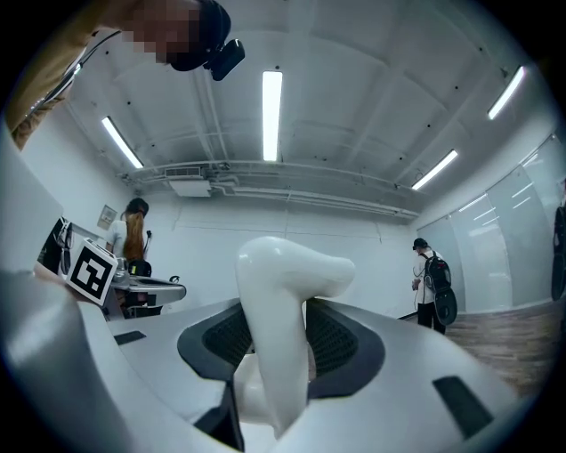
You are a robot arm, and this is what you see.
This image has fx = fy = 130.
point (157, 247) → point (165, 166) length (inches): 68.4
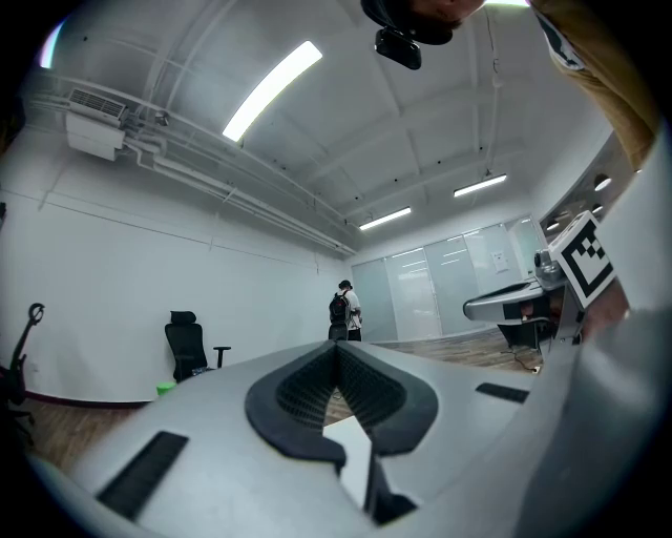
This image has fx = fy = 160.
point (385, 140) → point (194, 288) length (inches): 152.6
